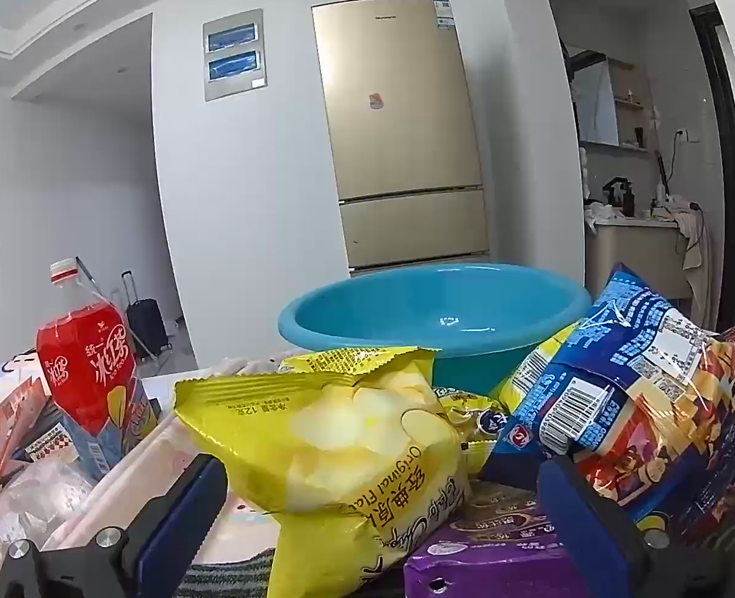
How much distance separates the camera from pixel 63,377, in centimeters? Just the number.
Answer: 24.0
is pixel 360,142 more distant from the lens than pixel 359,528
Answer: yes
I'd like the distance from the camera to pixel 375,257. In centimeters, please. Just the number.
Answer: 135.5
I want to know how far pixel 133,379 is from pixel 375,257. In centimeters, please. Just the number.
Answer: 110.0
